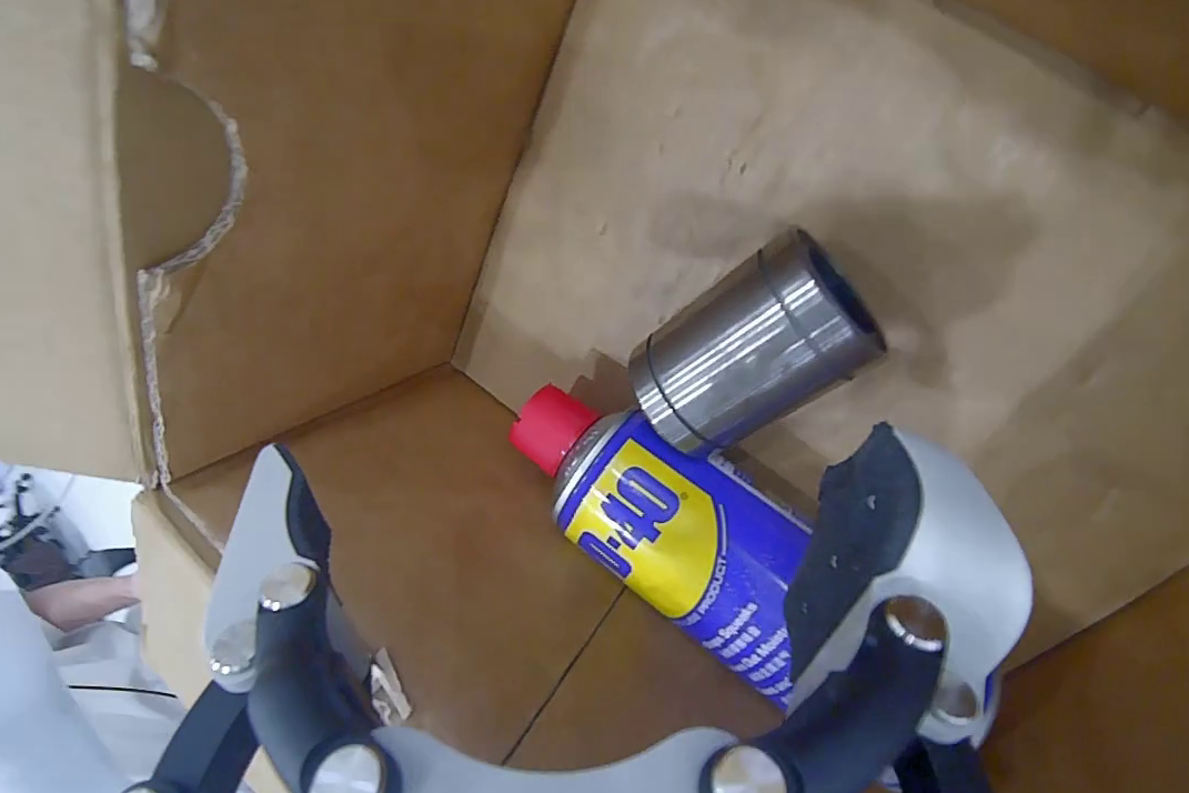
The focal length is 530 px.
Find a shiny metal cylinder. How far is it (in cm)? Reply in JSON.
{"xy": [783, 330], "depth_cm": 15.6}
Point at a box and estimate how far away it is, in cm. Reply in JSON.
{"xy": [333, 159], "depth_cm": 15.6}
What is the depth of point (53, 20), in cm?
9.2
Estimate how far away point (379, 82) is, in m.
0.152
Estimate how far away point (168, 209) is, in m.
0.129
